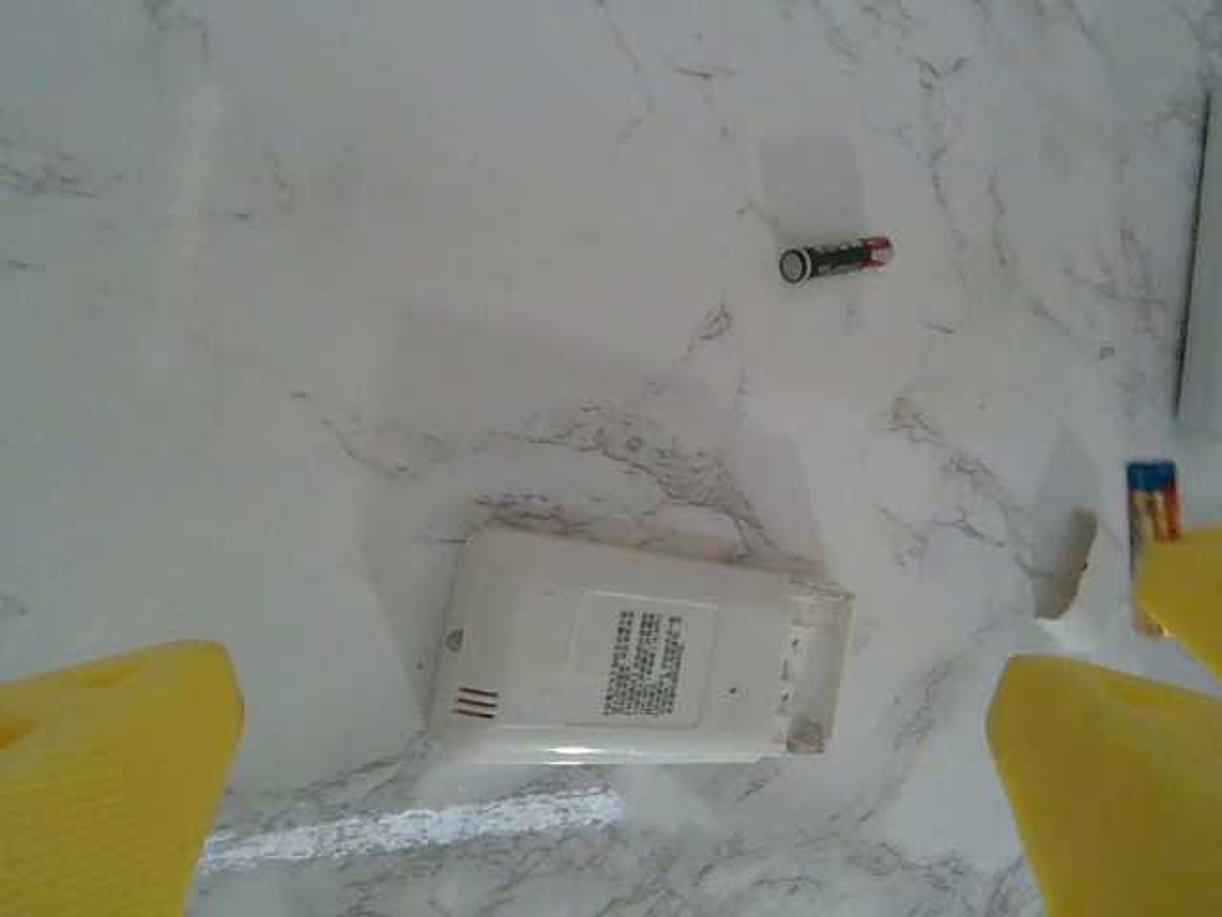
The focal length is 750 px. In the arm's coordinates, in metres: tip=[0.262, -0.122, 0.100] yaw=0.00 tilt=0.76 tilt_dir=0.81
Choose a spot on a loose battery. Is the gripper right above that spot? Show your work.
Loose battery: pixel (835, 258)
Where the gripper would land: (402, 585)
Offset right in the image ≈ 0.129 m
Offset up in the image ≈ 0.091 m
Image right, in the arm's axes = (cos(yaw), sin(yaw)) = (cos(0.00), sin(0.00)) = (1.000, 0.000)
Image up, in the arm's axes = (-sin(yaw), cos(yaw)) = (0.000, 1.000)
Move = offset right · image right + offset up · image up = 0.129 · (1.000, 0.000) + 0.091 · (0.000, 1.000) = (0.129, 0.091) m
Goal = tip + move = (0.262, -0.122) + (0.129, 0.091) = (0.391, -0.031) m
Length of the move = √(0.129² + 0.091²) = 0.158 m
Lined up (within 0.02 m)? 0.158 ≥ 0.02, so no
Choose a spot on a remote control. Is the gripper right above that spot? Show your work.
Remote control: pixel (640, 660)
Where the gripper would land: (402, 585)
Offset right in the image ≈ 0.054 m
Offset up in the image ≈ -0.021 m
Image right, in the arm's axes = (cos(yaw), sin(yaw)) = (cos(0.00), sin(0.00)) = (1.000, 0.000)
Image up, in the arm's axes = (-sin(yaw), cos(yaw)) = (0.000, 1.000)
Move = offset right · image right + offset up · image up = 0.054 · (1.000, 0.000) + (-0.021) · (0.000, 1.000) = (0.054, -0.021) m
Goal = tip + move = (0.262, -0.122) + (0.054, -0.021) = (0.316, -0.143) m
Length of the move = √(0.054² + (-0.021)²) = 0.058 m
Lined up (within 0.02 m)? 0.058 ≥ 0.02, so no
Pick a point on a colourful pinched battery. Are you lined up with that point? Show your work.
Colourful pinched battery: pixel (1150, 501)
Where the gripper would land: (402, 585)
Offset right in the image ≈ 0.152 m
Offset up in the image ≈ 0.020 m
Image right, in the arm's axes = (cos(yaw), sin(yaw)) = (cos(0.00), sin(0.00)) = (1.000, 0.000)
Image up, in the arm's axes = (-sin(yaw), cos(yaw)) = (0.000, 1.000)
Move = offset right · image right + offset up · image up = 0.152 · (1.000, 0.000) + 0.020 · (0.000, 1.000) = (0.152, 0.020) m
Goal = tip + move = (0.262, -0.122) + (0.152, 0.020) = (0.414, -0.102) m
Length of the move = √(0.152² + 0.020²) = 0.153 m
Lined up (within 0.02 m)? 0.153 ≥ 0.02, so no
